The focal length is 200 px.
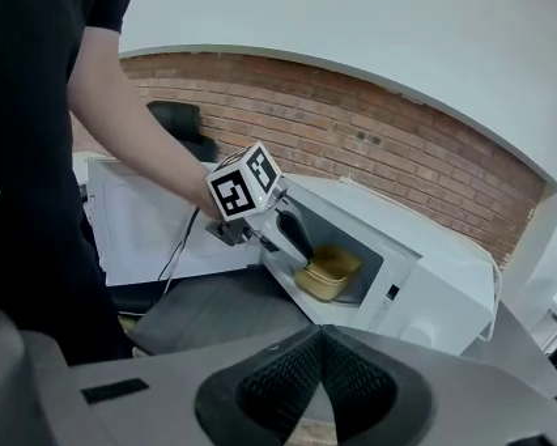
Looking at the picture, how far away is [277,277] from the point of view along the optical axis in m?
0.47

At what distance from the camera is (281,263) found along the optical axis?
0.49 meters

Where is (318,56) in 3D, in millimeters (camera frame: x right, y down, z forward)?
(117, -636, 619)

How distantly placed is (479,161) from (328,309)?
986 millimetres

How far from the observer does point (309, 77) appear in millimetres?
760

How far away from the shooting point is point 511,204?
0.58 m

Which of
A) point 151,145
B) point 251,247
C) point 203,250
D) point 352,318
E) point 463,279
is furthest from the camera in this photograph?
point 251,247

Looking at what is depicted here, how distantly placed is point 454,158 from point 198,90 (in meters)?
1.31

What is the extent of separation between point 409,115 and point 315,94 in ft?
1.40

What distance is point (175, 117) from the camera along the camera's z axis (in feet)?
2.92

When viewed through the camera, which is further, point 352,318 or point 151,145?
point 352,318

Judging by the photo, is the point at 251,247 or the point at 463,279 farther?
the point at 251,247

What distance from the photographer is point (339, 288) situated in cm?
36.6

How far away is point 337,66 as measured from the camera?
24.77 inches

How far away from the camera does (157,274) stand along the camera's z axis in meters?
0.40

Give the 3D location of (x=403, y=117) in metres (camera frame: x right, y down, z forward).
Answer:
(0.517, -0.475, 0.684)

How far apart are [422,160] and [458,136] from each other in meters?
0.21
